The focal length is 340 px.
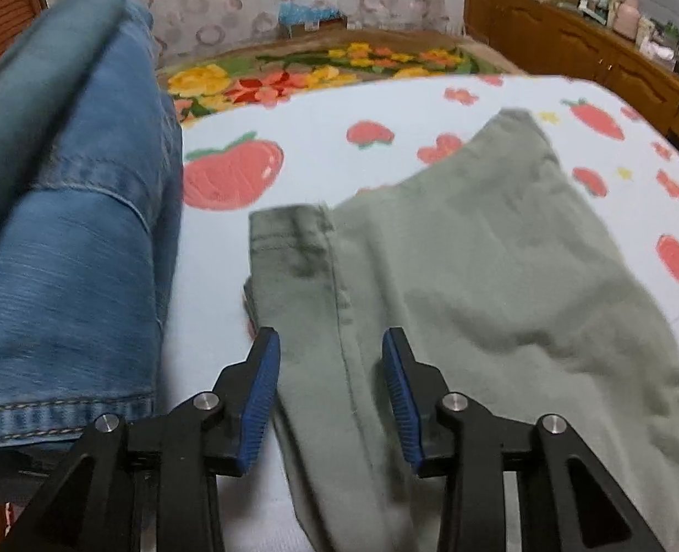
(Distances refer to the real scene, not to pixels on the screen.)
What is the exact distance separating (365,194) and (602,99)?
388 millimetres

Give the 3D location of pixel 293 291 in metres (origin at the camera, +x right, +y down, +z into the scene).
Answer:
(-0.019, 0.007, 0.139)

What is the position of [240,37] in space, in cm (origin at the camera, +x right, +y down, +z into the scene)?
(-53.5, -128.2, 146.1)

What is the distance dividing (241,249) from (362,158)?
9.9 cm

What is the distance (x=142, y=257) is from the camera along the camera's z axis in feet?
0.322

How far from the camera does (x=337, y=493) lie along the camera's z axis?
100 millimetres

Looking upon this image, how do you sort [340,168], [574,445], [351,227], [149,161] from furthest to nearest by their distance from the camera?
[340,168] > [351,227] > [149,161] > [574,445]

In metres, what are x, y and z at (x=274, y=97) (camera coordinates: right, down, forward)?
(-0.172, -0.471, 0.806)

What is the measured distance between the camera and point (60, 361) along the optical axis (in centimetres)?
5.9

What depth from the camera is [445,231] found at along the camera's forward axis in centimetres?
16.7

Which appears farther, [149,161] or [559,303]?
[559,303]

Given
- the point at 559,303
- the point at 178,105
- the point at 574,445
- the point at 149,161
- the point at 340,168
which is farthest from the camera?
the point at 178,105

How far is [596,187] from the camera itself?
0.655ft

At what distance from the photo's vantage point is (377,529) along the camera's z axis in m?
0.094

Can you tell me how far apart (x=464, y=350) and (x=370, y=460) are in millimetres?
58

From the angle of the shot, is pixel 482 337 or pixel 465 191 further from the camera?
pixel 465 191

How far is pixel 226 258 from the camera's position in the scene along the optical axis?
172 mm

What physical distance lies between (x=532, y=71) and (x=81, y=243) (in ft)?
6.252

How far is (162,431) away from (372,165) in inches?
7.45

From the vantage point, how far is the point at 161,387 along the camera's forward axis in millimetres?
133

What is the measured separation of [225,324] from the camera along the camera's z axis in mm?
152

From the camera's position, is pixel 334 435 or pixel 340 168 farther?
pixel 340 168

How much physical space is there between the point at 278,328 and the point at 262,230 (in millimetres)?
42
